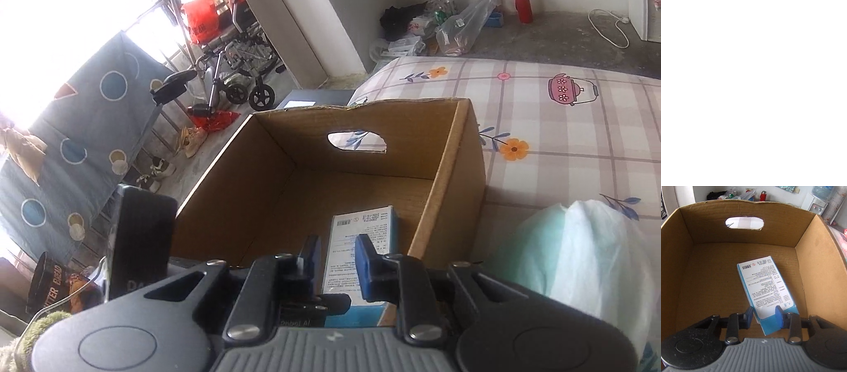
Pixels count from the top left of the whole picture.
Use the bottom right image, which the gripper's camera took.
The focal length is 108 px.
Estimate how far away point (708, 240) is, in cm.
22.0
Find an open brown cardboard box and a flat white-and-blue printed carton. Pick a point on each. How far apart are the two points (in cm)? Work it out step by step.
Open brown cardboard box: at (817, 266), depth ≈ 17.6 cm
Flat white-and-blue printed carton: at (766, 288), depth ≈ 17.0 cm
Offset in the image plane ≈ 10.2 cm
Depth offset = 17.6 - 17.0 = 0.6 cm
Total distance = sqrt(offset in the image plane^2 + depth offset^2) = sqrt(10.2^2 + 0.6^2) = 10.2 cm
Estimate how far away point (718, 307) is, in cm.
18.2
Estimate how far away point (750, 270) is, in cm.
17.8
